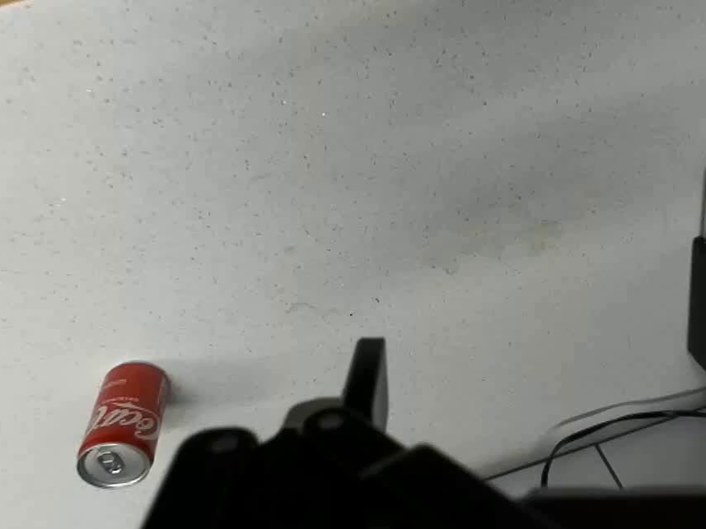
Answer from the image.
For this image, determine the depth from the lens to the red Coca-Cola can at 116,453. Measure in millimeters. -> 484 millimeters.
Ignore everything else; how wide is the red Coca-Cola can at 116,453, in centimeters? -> 5.8 centimeters.
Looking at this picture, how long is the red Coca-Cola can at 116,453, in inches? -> 4.5 inches.
